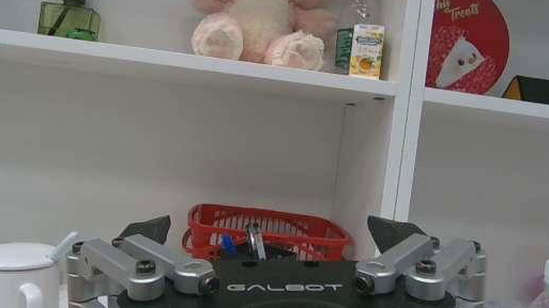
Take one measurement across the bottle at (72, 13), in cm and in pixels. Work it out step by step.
Physical size ≈ 9.9 cm
Endpoints: (41, 9), (99, 17)
Apparent size = √((99 − 41)² + (17 − 9)²) = 59 px
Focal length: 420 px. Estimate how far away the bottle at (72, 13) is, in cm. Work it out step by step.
Distance from the camera = focal length × physical size ÷ apparent size = 420 × 9.9 ÷ 59 = 70.5 cm
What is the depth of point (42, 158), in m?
0.76
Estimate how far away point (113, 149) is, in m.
0.77
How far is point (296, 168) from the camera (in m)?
0.79
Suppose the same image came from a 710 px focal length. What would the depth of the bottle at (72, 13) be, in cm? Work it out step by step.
Distance from the camera = focal length × physical size ÷ apparent size = 710 × 9.9 ÷ 59 = 119.1 cm
